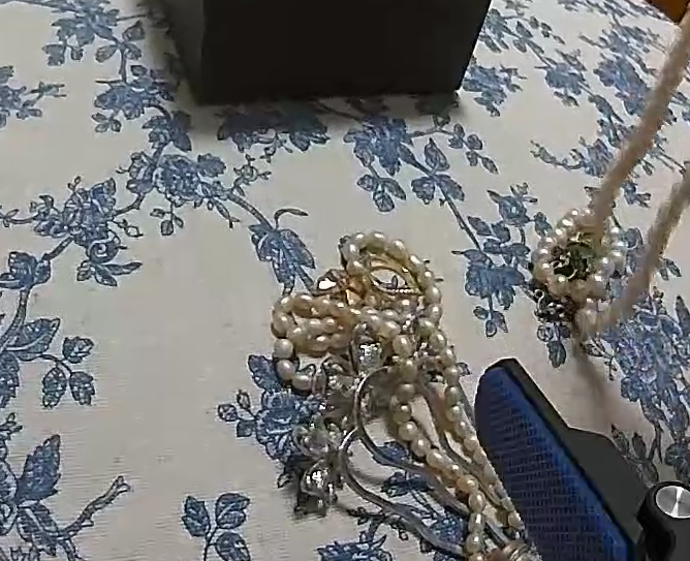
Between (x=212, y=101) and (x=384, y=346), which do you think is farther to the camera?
(x=212, y=101)

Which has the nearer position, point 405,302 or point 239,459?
point 239,459

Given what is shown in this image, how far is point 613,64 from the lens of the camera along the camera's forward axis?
36.1 centimetres

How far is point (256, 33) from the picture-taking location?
0.734ft

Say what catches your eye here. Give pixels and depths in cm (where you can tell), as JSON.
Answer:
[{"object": "open black box", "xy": [317, 6], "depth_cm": 22.4}, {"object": "white pearl necklace", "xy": [647, 128]}, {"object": "silver brooch", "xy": [379, 378], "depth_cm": 16.9}, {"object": "blue-flowered cloth", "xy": [18, 213], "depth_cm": 18.7}]

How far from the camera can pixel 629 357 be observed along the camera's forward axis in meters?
0.211

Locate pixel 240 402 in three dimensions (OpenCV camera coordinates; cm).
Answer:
(-2.7, 3.3, 16.8)

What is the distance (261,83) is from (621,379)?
17.7 centimetres

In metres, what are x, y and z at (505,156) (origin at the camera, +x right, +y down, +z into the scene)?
(0.071, -0.052, 0.268)

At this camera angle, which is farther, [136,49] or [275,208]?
[136,49]

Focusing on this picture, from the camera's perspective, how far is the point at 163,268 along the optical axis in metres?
0.189

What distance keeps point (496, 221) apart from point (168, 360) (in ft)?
0.440

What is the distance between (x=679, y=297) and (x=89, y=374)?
0.725ft

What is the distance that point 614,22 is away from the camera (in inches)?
16.17

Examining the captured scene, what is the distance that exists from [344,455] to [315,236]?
0.079 meters

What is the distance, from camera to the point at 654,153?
0.303m

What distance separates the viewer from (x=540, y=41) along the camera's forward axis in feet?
1.165

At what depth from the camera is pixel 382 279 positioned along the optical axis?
206mm
